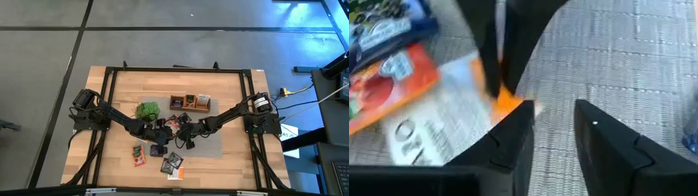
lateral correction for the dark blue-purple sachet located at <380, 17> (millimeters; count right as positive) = -109
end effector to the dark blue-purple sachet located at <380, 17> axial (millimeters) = 87
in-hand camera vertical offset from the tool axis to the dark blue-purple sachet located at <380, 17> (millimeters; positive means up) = 23
